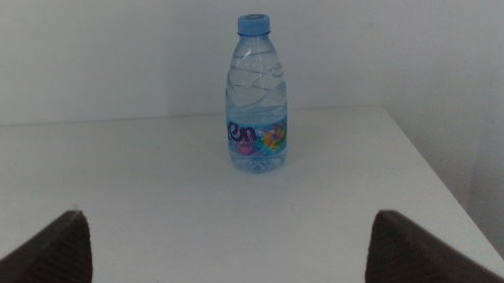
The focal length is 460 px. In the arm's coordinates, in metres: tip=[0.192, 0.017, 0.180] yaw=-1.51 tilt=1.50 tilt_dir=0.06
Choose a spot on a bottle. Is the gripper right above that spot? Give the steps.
Bottle: pixel (256, 88)
Spot straight below the gripper: below the image
Gap right in the image: about 0.040 m
Gap up in the image: about 0.340 m
Image right, in the arm's axes = (cos(yaw), sin(yaw)) = (cos(-1.51), sin(-1.51)) = (0.061, -0.998)
Image up, in the arm's axes = (-sin(yaw), cos(yaw)) = (0.998, 0.061)
Move = gap right * image right + gap up * image up = 0.040 * (0.061, -0.998) + 0.340 * (0.998, 0.061) = (0.342, -0.019) m
Target = tip + move = (0.192, 0.017) + (0.342, -0.019) = (0.534, -0.002) m
Length of the move = sqrt(0.342^2 + (-0.019)^2) = 0.343 m
Lined up (within 0.02 m)? 0.343 >= 0.02, so no
